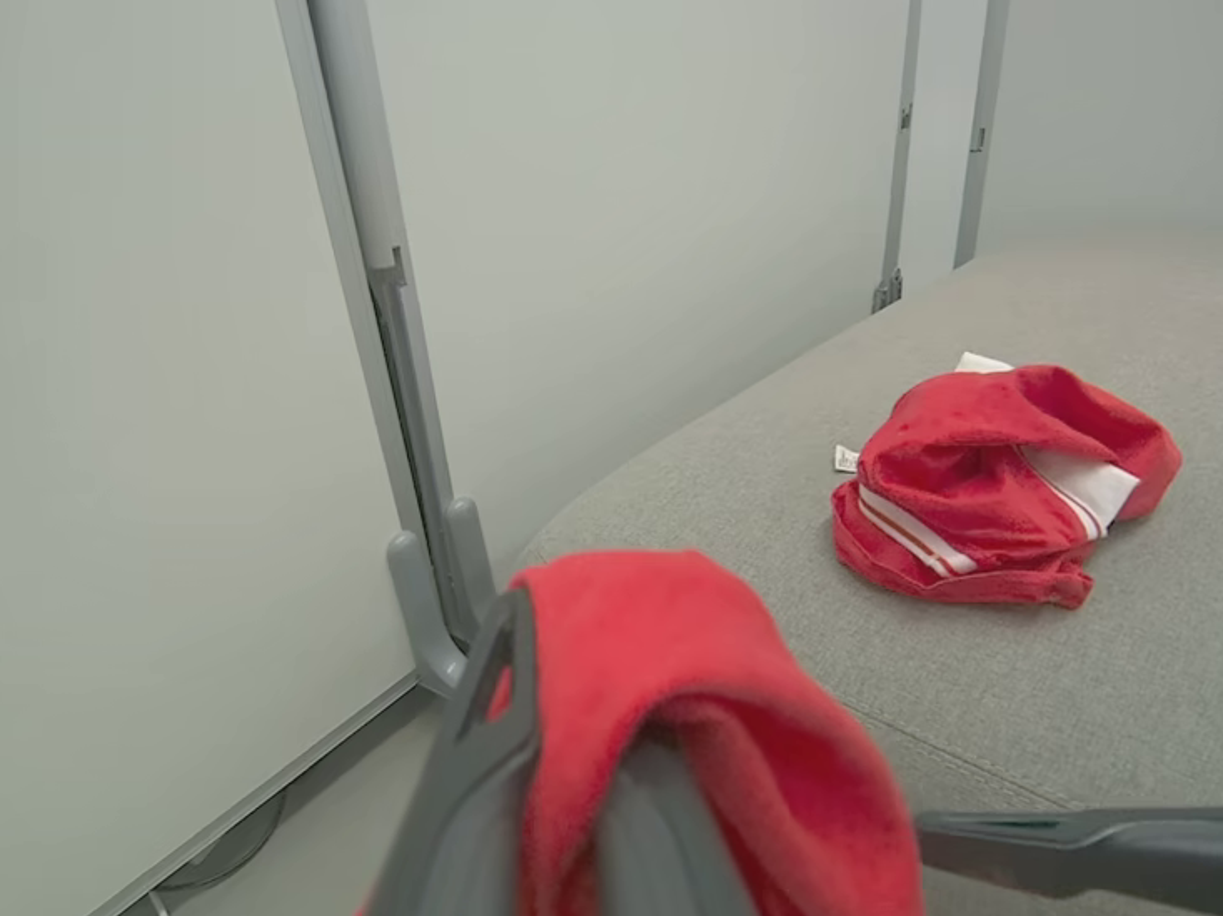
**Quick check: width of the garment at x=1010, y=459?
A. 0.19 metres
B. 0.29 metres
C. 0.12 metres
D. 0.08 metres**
C.

